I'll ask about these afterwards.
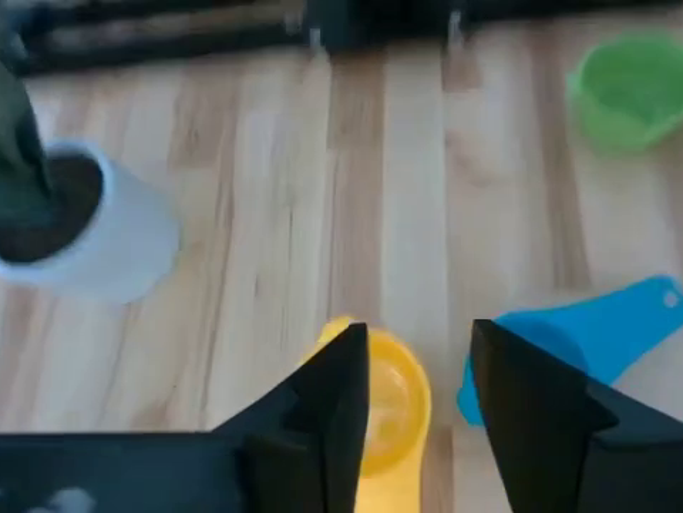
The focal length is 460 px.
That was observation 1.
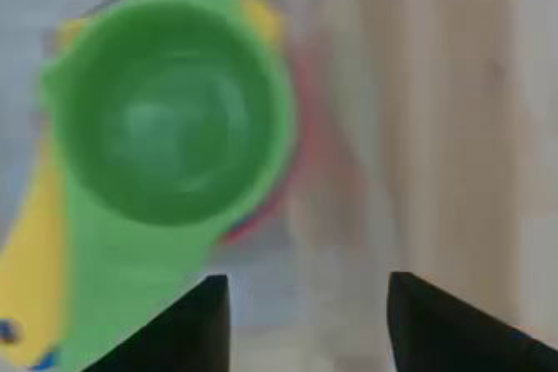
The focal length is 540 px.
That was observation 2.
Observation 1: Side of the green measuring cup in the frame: right.
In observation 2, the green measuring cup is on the left.
